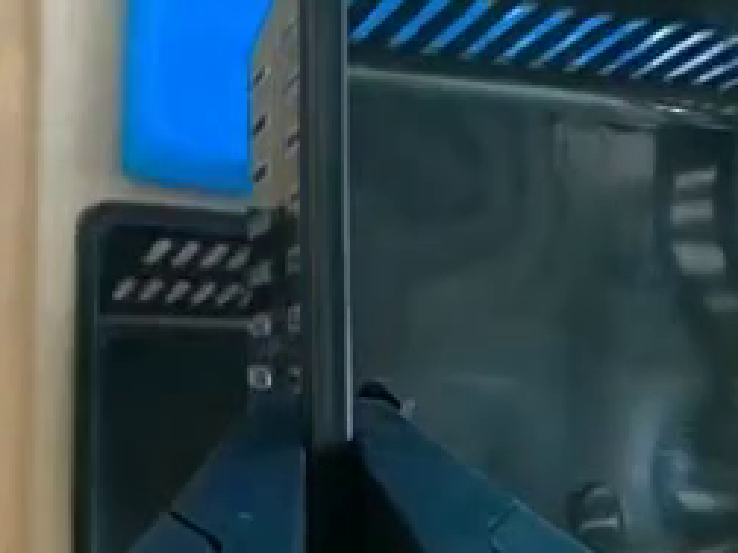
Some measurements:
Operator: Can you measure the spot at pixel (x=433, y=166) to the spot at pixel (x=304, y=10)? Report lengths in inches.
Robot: 3.2 inches
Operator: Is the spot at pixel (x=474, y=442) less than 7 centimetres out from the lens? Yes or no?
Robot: no
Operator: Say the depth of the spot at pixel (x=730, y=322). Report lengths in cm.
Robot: 21.4 centimetres
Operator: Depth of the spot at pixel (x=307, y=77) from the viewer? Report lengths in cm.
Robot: 10.3 centimetres
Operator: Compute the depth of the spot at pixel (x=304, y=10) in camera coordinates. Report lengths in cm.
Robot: 10.5 centimetres
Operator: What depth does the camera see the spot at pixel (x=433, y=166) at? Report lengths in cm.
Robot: 18.2 centimetres
